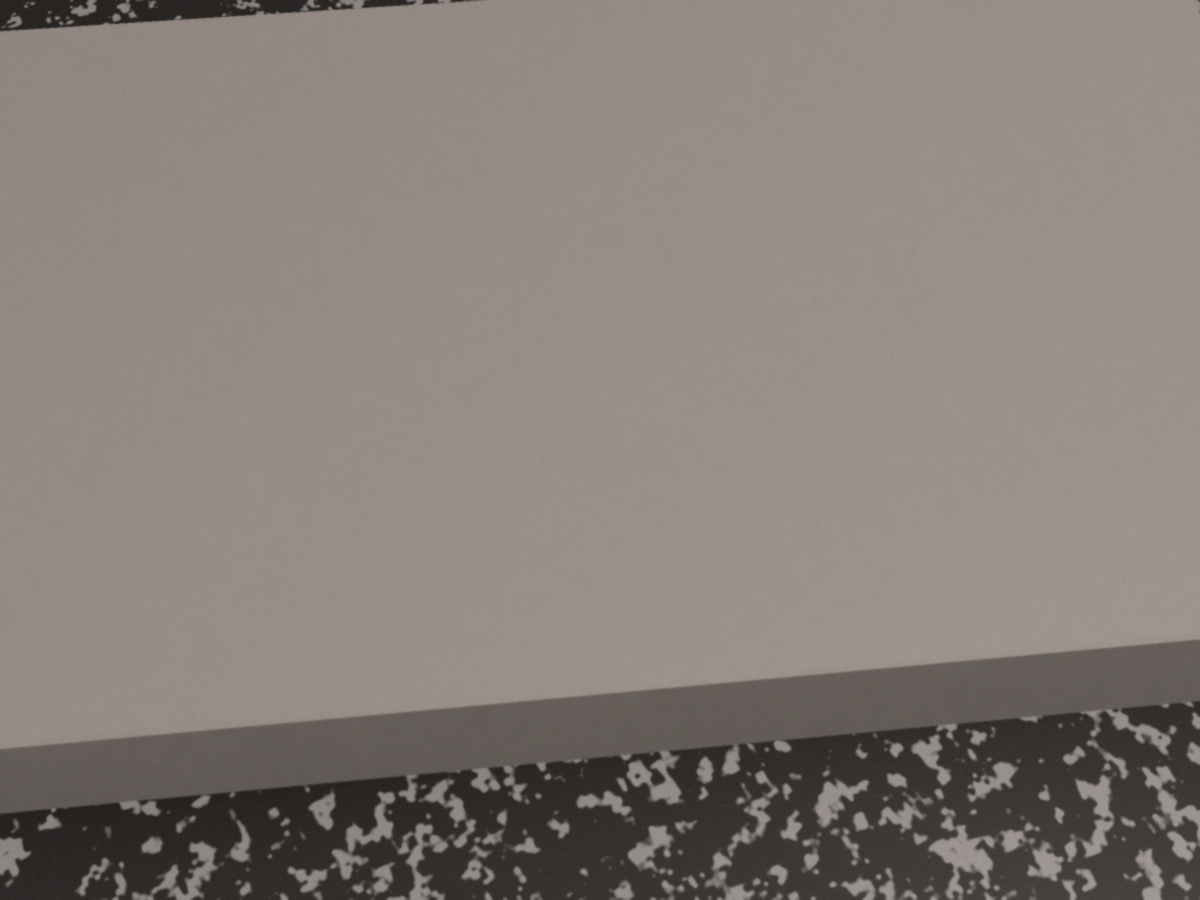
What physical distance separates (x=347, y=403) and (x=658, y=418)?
5.3cm

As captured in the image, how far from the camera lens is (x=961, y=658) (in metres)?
0.22

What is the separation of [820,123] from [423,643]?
0.13 metres

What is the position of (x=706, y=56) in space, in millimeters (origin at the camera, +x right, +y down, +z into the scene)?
(21, -79, 287)

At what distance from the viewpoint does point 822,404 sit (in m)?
0.24

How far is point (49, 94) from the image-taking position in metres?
0.28

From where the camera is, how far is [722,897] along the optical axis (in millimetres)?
233

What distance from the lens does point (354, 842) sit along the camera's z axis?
237mm

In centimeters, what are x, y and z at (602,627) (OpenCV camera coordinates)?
(0.0, 2.8, 22.3)

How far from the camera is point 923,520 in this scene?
233 millimetres

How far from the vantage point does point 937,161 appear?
27.3 cm

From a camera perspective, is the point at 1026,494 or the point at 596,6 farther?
the point at 596,6

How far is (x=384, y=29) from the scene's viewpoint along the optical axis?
0.952ft

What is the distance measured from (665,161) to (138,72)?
107 millimetres

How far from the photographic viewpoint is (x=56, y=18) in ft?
1.10

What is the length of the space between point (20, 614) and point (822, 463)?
5.16 inches

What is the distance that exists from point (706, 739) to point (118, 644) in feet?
0.32

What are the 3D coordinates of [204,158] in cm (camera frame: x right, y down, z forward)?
(-7.5, -5.6, 27.2)

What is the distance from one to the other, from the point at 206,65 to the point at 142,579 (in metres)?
0.11

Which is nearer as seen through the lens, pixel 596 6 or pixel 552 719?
pixel 552 719

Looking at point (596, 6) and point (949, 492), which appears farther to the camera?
point (596, 6)
